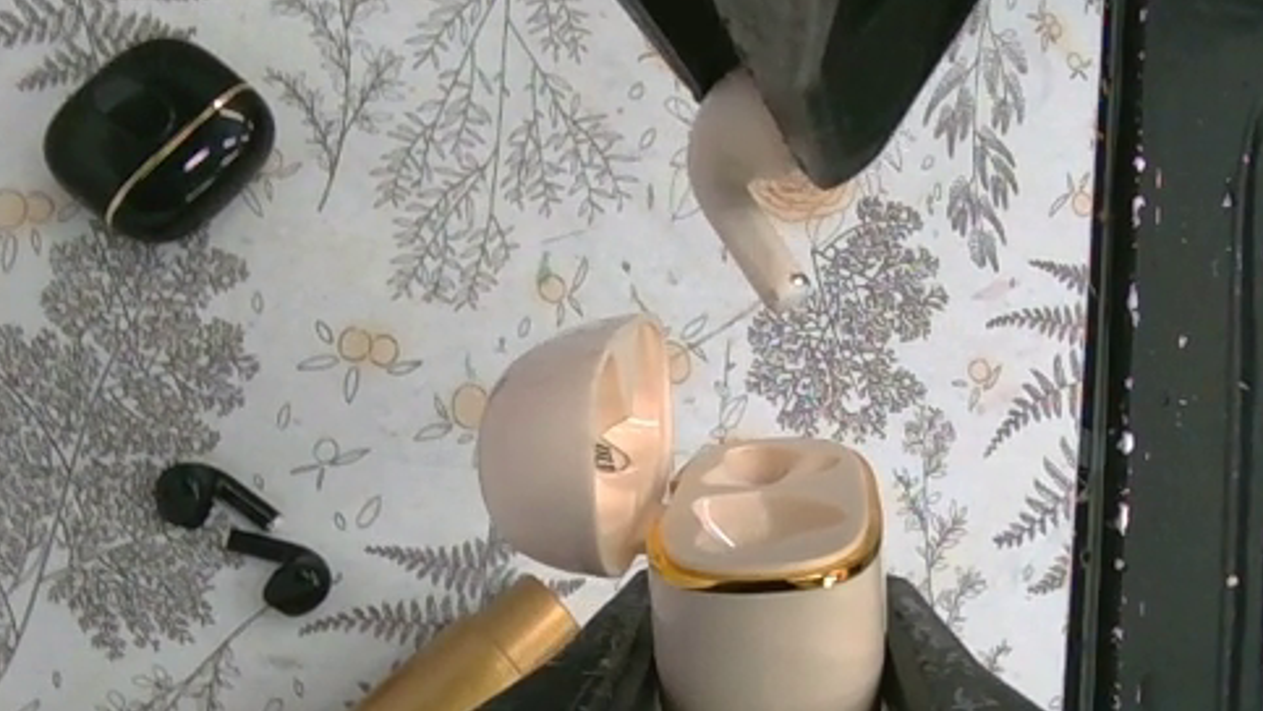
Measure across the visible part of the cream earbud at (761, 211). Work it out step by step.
True size: about 2.7 cm
Endpoints: (705, 99), (804, 297)
Size in pixels = sqrt((804 - 705)^2 + (297 - 99)^2) = 221 px
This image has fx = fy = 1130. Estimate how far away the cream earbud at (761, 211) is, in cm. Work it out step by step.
Distance from the camera = focal length * true size / size in pixels = 1130 * 2.7 / 221 = 13.8 cm
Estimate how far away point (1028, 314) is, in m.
0.379
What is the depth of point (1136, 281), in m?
0.391
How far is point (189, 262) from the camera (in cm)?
31.2
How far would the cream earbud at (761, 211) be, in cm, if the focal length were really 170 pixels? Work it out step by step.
Distance from the camera = focal length * true size / size in pixels = 170 * 2.7 / 221 = 2.1 cm
